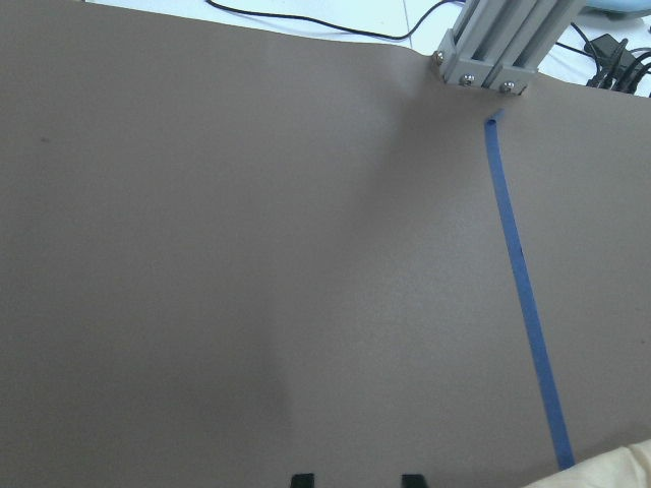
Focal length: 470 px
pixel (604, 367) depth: 271 millimeters
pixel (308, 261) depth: 262 millimeters
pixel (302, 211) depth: 275 millimeters
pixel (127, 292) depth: 232 millimeters
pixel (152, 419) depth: 209 millimeters
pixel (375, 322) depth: 253 millimeters
